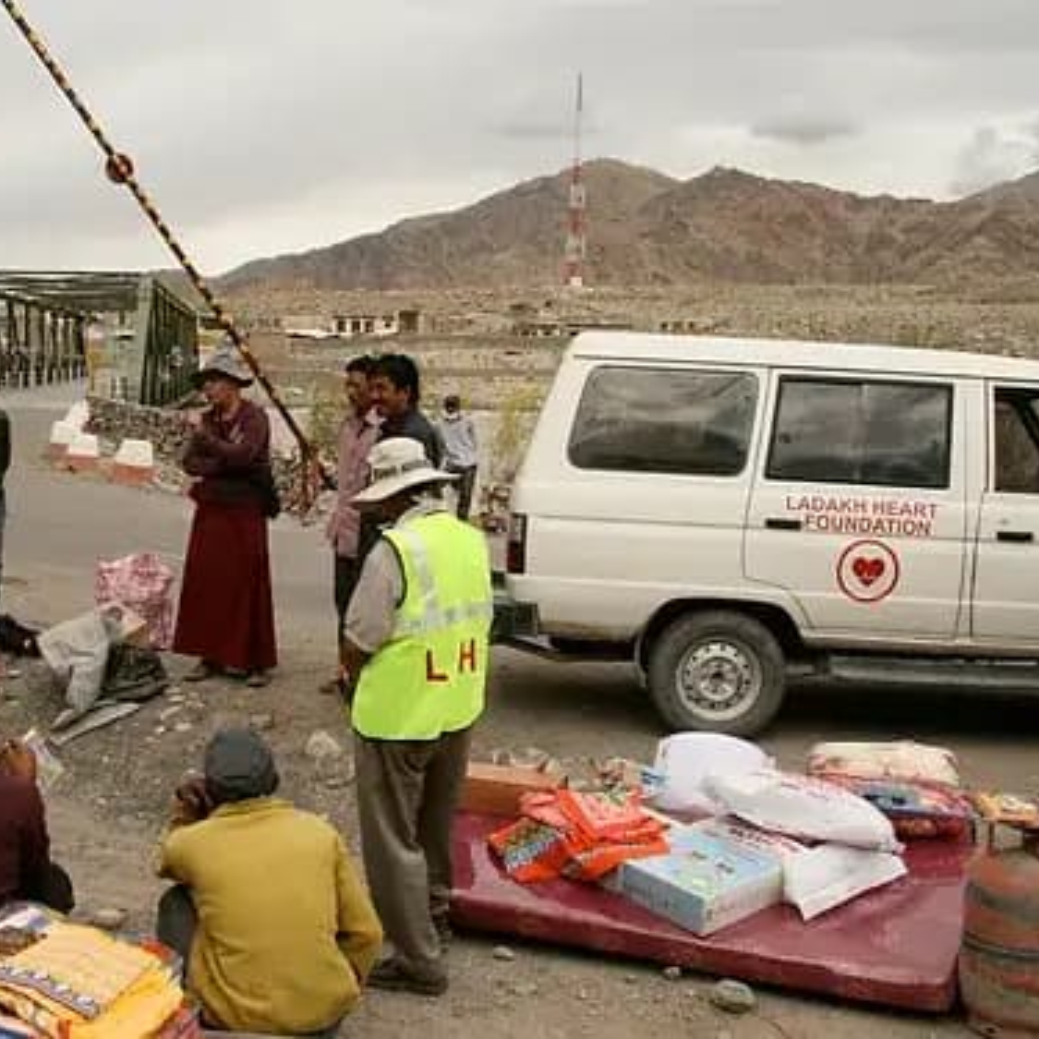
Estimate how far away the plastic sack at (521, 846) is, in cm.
541.8
